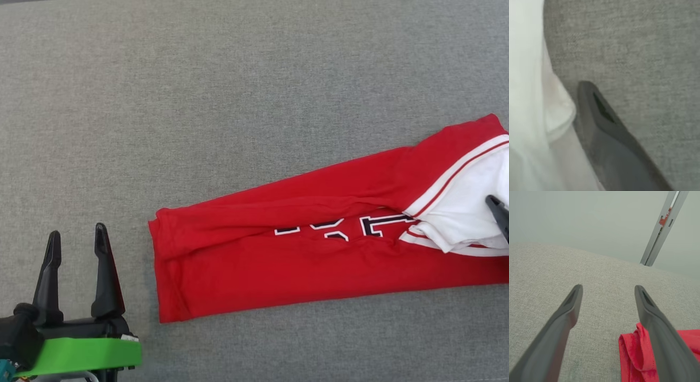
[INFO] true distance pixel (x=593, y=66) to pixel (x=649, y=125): 32 millimetres
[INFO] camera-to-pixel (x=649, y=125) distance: 116 millimetres
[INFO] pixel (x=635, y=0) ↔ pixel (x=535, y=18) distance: 47 millimetres
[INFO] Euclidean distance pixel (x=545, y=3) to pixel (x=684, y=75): 66 millimetres
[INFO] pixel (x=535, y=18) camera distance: 95 millimetres
